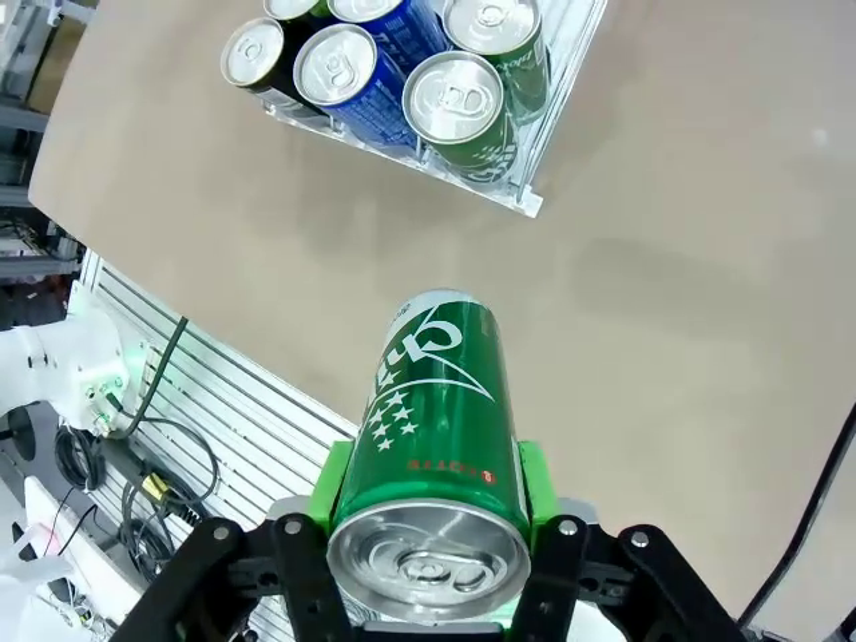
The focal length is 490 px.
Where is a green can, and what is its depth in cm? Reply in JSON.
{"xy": [430, 538], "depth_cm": 10.3}
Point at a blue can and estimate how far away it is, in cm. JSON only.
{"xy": [345, 76], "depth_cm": 23.9}
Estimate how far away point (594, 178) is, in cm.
33.9
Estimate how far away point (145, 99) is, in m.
0.450
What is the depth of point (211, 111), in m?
0.425
